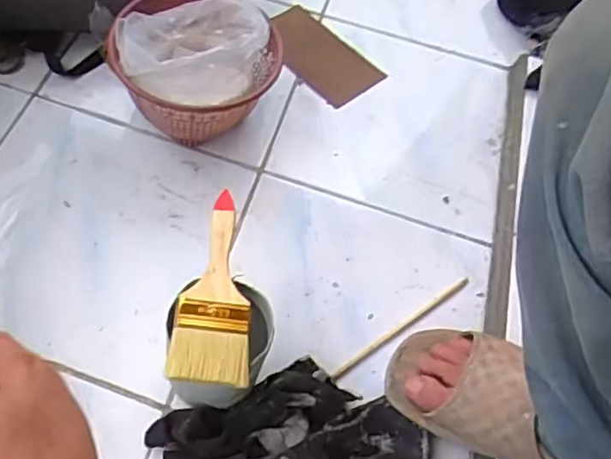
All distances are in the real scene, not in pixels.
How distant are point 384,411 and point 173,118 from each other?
1.200ft

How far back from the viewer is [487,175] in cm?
77.9

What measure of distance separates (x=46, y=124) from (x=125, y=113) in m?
0.10

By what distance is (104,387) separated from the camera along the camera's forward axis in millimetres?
550

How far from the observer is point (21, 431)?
210mm

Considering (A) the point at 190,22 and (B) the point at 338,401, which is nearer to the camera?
(B) the point at 338,401

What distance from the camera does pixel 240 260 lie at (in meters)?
0.65

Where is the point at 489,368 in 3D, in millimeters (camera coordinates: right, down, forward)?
(161, 124, 566)

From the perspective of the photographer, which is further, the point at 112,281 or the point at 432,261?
the point at 432,261

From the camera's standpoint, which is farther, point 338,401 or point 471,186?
point 471,186

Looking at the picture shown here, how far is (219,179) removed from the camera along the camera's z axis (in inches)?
27.44

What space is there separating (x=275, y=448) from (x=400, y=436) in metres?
0.12

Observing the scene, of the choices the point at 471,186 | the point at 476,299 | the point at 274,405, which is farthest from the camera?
the point at 471,186

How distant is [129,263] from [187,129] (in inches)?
6.30

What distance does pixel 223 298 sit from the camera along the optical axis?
474 mm

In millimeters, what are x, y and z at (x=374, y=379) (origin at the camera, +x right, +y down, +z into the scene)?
(66, 149, 615)

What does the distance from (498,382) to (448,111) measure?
0.41 metres

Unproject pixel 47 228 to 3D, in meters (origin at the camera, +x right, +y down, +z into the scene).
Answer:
(-0.281, -0.002, 0.620)

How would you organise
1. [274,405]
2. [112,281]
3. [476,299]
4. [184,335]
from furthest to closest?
[476,299] > [112,281] > [274,405] > [184,335]

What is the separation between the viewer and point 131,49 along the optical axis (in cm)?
60.9

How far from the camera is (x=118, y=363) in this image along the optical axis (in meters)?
0.57

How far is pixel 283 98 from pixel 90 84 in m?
0.25

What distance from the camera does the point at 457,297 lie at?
68.0 cm
